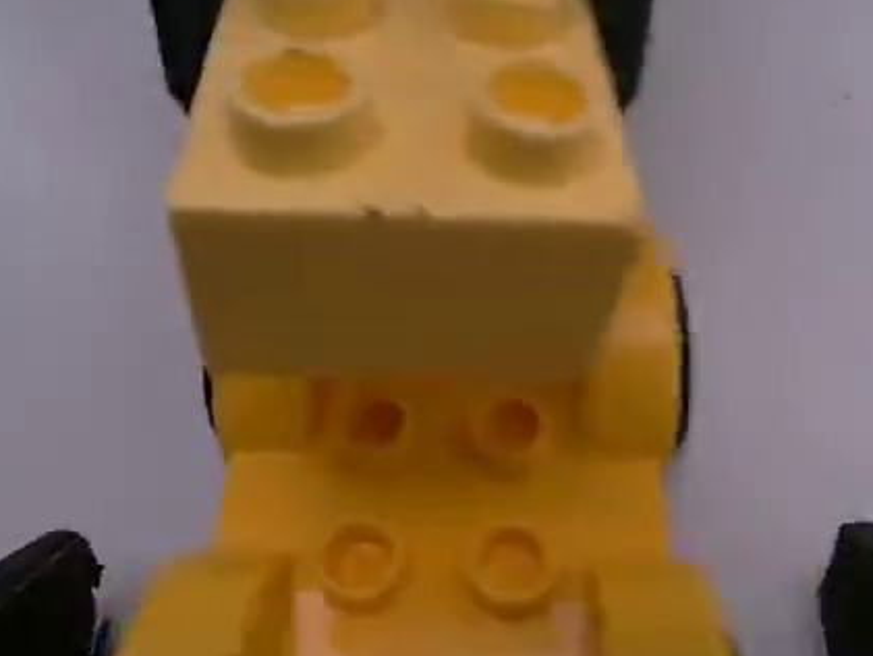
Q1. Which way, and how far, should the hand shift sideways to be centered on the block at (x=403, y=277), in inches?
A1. Just about 0.2 inches left.

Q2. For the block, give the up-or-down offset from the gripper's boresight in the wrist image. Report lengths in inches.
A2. Moving 1.9 inches up aligns it.

